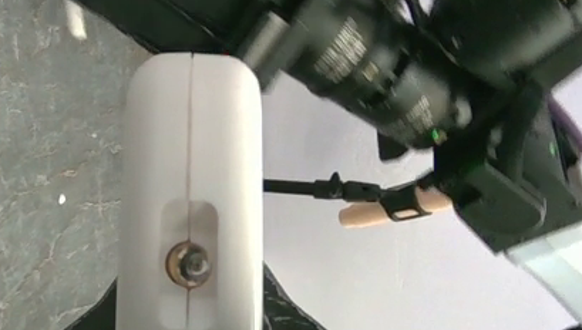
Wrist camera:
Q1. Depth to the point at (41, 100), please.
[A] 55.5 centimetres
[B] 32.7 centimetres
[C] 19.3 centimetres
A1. B

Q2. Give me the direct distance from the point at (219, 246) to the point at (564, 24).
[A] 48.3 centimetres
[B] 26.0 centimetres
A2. B

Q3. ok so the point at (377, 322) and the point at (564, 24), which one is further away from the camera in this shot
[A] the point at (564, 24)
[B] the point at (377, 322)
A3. B

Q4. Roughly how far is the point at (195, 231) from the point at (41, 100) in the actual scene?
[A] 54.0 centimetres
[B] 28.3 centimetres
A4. B

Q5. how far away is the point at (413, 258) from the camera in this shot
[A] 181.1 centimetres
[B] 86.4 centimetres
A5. B

